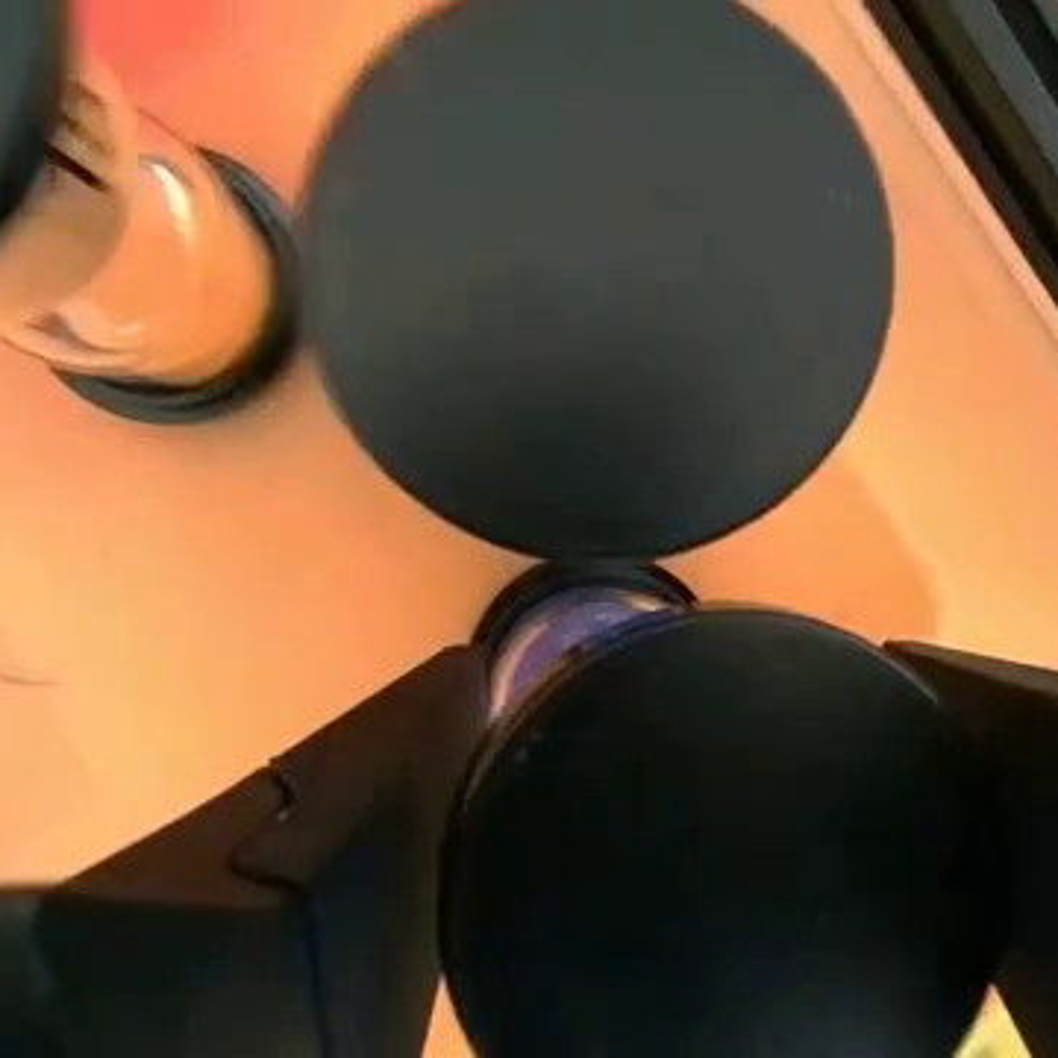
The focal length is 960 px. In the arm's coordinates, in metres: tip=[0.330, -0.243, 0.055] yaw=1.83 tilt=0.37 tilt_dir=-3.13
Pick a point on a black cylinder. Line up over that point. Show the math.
Black cylinder: pixel (715, 839)
Spot straight below the gripper: (695, 689)
Error right in the image ≈ -0.004 m
Error up in the image ≈ -0.006 m
Image right, in the arm's axes = (cos(yaw), sin(yaw)) = (cos(1.83), sin(1.83)) = (-0.256, 0.967)
Image up, in the arm's axes = (-sin(yaw), cos(yaw)) = (-0.967, -0.256)
Move = error right × image right + error up × image up = -0.004 × (-0.256, 0.967) + (-0.006) × (-0.967, -0.256) = (0.007, -0.002) m
New position = tip + move = (0.330, -0.243) + (0.007, -0.002) = (0.337, -0.245) m
Length of the move = √(0.007² + (-0.002)²) = 0.007 m
Already lined up (within 0.02 m)? 0.007 < 0.02, so yes
